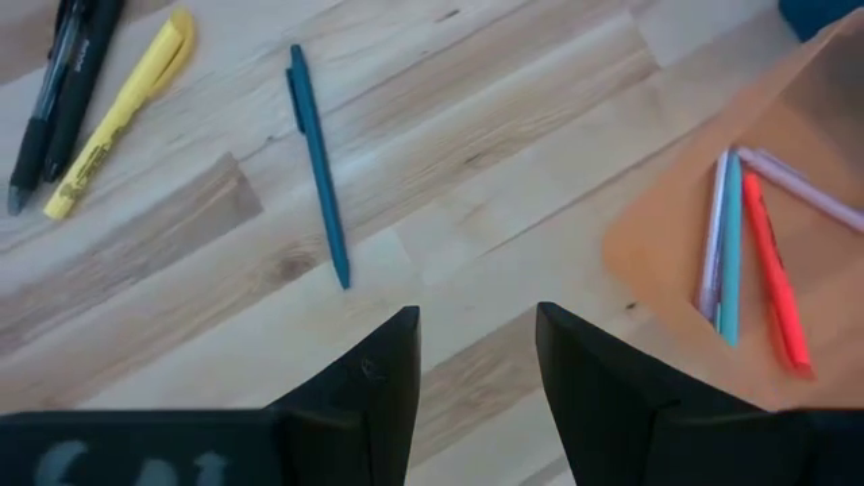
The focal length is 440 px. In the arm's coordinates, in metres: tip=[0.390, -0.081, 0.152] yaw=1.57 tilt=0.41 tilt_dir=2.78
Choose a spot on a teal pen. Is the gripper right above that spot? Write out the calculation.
Teal pen: at (319, 165)
Spot straight below the gripper: (415, 286)
Gap right in the picture ≈ -0.057 m
Gap up in the picture ≈ 0.072 m
Picture right, in the arm's axes = (cos(yaw), sin(yaw)) = (cos(1.57), sin(1.57)) = (0.001, 1.000)
Picture up, in the arm's axes = (-sin(yaw), cos(yaw)) = (-1.000, 0.001)
Move = gap right × picture right + gap up × picture up = -0.057 × (0.001, 1.000) + 0.072 × (-1.000, 0.001) = (-0.072, -0.057) m
Target = tip + move = (0.390, -0.081) + (-0.072, -0.057) = (0.318, -0.138) m
Distance to move = √((-0.072)² + (-0.057)²) = 0.092 m
Lined up (within 0.02 m)? 0.092 ≥ 0.02, so no
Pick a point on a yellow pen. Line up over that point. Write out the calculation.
Yellow pen: at (119, 114)
Spot straight below the gripper: (415, 286)
Gap right in the picture ≈ -0.167 m
Gap up in the picture ≈ 0.098 m
Picture right, in the arm's axes = (cos(yaw), sin(yaw)) = (cos(1.57), sin(1.57)) = (0.001, 1.000)
Picture up, in the arm's axes = (-sin(yaw), cos(yaw)) = (-1.000, 0.001)
Move = gap right × picture right + gap up × picture up = -0.167 × (0.001, 1.000) + 0.098 × (-1.000, 0.001) = (-0.098, -0.167) m
Target = tip + move = (0.390, -0.081) + (-0.098, -0.167) = (0.292, -0.248) m
Distance to move = √((-0.098)² + (-0.167)²) = 0.194 m
Already lined up (within 0.02 m)? 0.194 ≥ 0.02, so no
